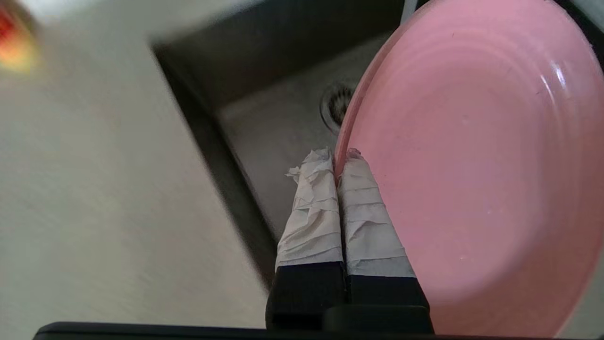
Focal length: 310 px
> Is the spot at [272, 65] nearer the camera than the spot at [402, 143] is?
No.
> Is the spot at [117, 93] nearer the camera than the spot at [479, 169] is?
No.
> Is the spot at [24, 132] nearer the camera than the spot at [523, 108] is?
No.
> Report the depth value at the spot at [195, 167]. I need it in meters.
Approximately 0.338m.
